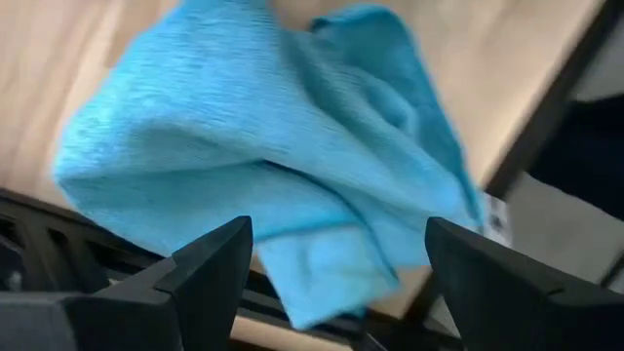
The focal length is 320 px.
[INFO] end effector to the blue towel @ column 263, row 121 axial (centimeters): 2.7
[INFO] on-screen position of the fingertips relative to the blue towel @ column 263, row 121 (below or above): below
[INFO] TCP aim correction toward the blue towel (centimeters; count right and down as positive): (-3.0, -3.4)
